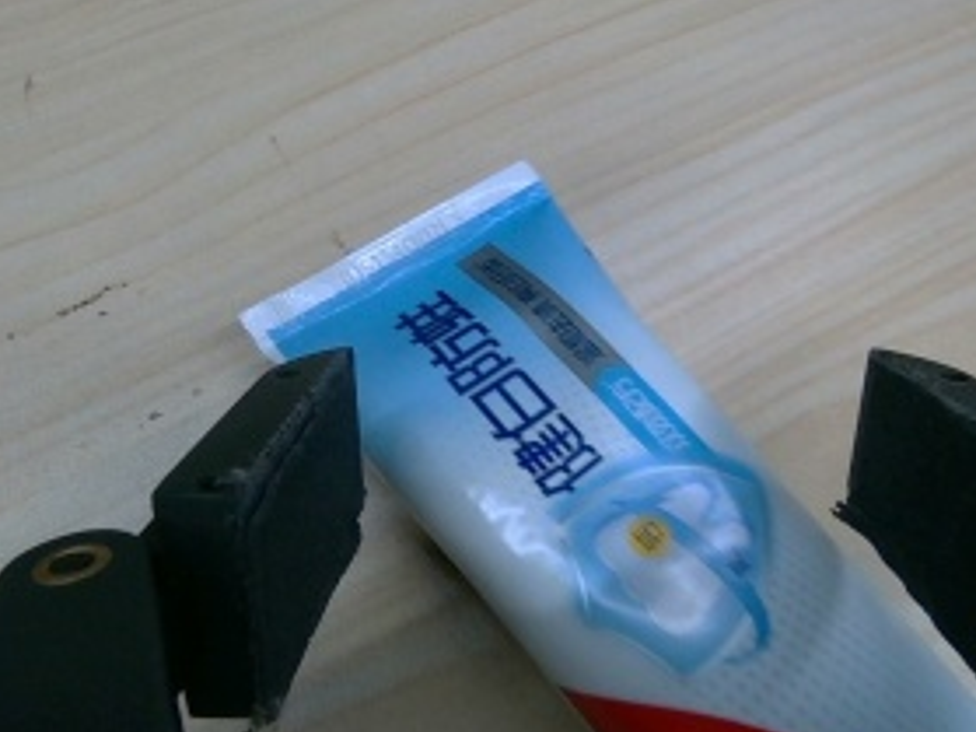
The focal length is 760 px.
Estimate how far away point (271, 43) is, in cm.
16.1
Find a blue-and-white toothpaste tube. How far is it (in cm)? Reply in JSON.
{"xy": [729, 653], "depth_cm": 9.4}
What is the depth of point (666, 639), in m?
0.095
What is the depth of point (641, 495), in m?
0.105
